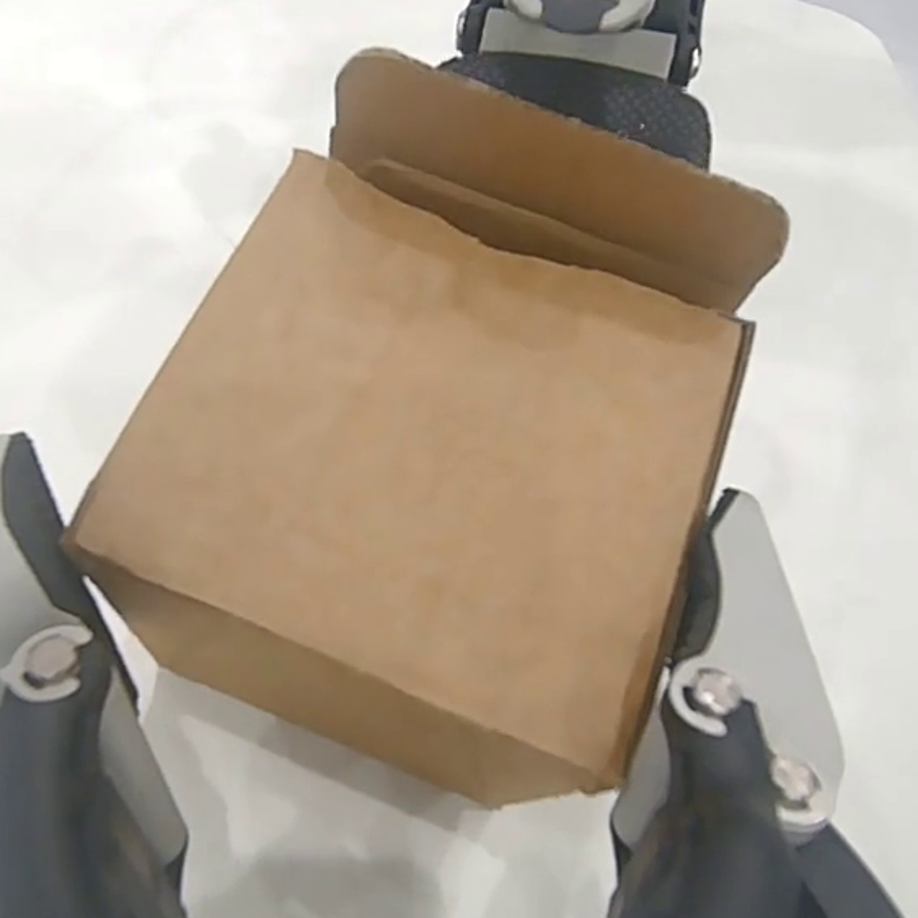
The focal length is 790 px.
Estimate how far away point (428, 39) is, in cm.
35.2
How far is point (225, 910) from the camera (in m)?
0.145
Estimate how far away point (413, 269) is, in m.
0.129
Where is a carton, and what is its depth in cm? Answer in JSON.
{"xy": [428, 496], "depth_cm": 10.5}
